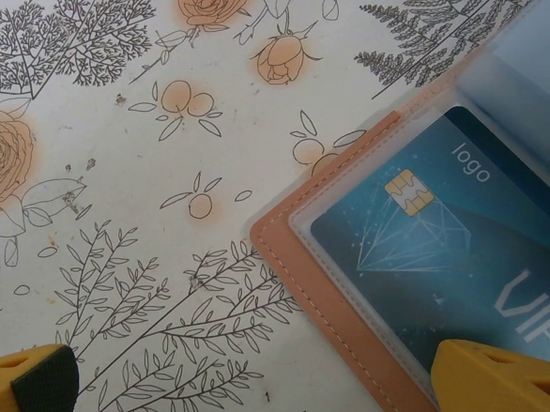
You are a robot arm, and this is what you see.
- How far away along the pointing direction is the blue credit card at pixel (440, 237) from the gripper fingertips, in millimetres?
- About 18 mm.
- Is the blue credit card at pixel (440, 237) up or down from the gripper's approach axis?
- It's up.
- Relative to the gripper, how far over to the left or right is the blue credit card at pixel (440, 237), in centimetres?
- Maybe 5.0 cm right.
